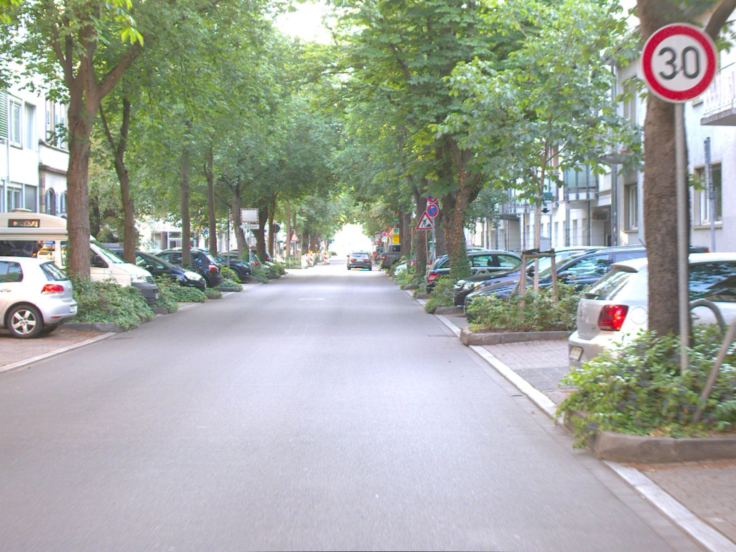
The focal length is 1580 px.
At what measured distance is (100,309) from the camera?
3152 cm

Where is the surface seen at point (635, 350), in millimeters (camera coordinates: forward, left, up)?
(13973, -2371, -658)

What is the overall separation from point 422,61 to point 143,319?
9.72 meters

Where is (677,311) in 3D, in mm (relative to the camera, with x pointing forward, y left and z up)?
(12614, -2481, -284)

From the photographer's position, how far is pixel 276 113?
50.2 m

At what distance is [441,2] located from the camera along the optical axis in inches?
1548

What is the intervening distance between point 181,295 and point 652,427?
2930 cm

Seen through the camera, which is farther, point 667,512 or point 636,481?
point 636,481

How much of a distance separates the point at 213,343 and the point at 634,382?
15007 mm

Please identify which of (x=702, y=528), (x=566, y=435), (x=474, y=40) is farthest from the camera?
(x=474, y=40)

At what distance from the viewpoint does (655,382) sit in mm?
12248

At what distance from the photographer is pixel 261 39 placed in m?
36.5

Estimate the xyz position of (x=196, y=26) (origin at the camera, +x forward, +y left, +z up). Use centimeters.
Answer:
(3383, 368, 531)

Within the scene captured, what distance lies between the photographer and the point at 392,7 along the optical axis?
125 feet

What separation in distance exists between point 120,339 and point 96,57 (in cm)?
695

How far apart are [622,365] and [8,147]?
34780 millimetres

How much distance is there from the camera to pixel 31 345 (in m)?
26.8

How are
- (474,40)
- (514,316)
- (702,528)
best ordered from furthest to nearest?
(474,40)
(514,316)
(702,528)

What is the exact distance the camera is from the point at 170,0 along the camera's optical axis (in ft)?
98.1

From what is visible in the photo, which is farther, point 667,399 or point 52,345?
point 52,345

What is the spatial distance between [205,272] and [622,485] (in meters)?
39.8

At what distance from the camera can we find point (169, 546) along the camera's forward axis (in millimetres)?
8095

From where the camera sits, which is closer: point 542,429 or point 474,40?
point 542,429
